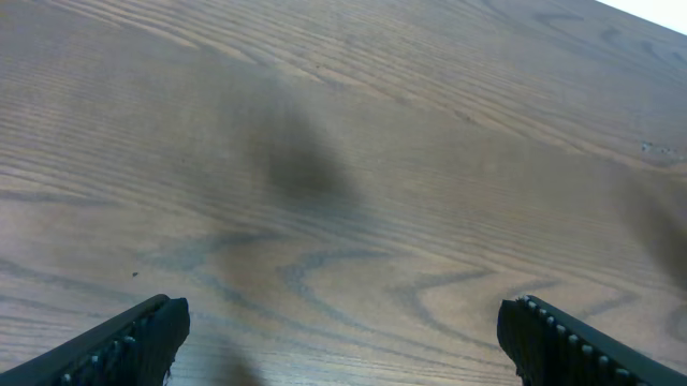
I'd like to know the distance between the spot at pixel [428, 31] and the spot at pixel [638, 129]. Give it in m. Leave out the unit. 0.352
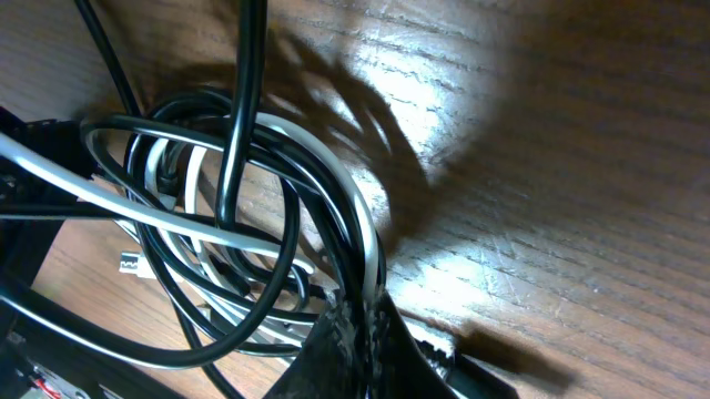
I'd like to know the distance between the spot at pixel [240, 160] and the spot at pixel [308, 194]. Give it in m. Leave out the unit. 0.018
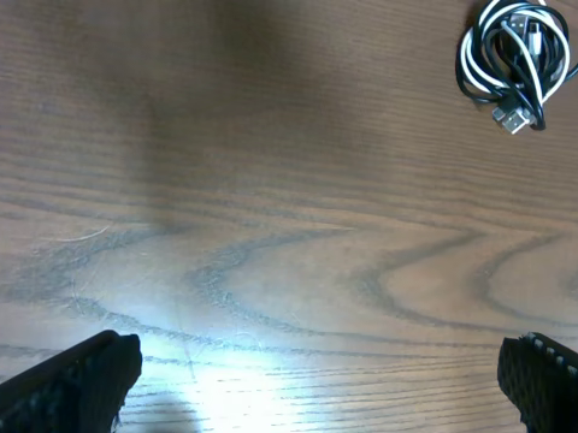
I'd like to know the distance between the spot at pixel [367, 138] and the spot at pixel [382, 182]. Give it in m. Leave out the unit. 0.032
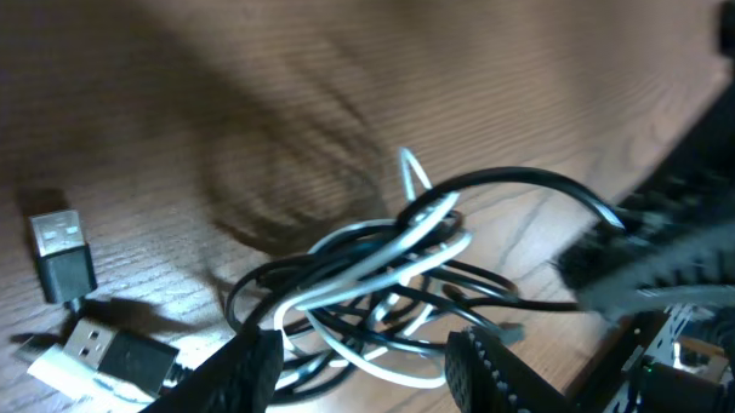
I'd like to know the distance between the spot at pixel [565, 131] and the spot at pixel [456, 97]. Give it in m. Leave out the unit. 0.138
